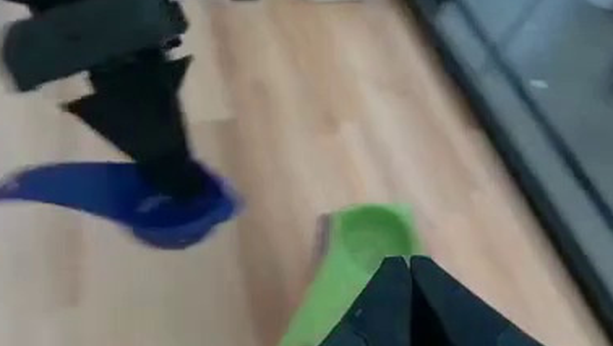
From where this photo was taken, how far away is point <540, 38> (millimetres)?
Around 2222 millimetres.
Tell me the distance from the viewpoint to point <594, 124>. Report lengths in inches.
Around 74.9 inches.
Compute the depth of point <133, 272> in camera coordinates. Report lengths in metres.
Around 0.398 metres.
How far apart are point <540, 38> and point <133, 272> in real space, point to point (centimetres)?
Around 225.3 centimetres.
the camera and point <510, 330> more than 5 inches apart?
No.
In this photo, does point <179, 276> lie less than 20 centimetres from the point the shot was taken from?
No.
